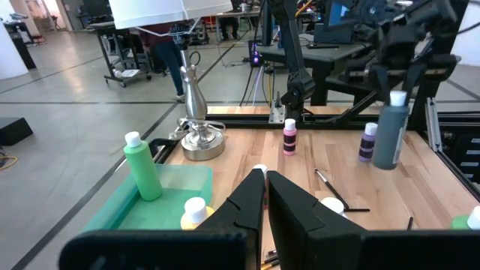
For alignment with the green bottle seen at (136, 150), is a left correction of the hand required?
Yes.

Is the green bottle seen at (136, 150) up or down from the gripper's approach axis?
Down.

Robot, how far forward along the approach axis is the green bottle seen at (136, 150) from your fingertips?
27.3 centimeters.

